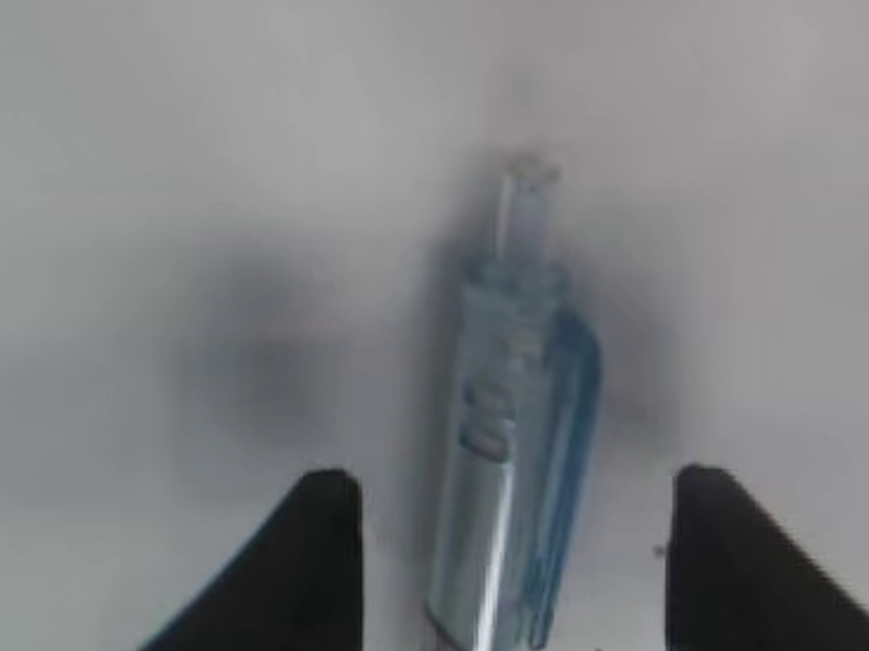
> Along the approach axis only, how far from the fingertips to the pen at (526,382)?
Close to 0.6 cm.
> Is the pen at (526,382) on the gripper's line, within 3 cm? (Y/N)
Y
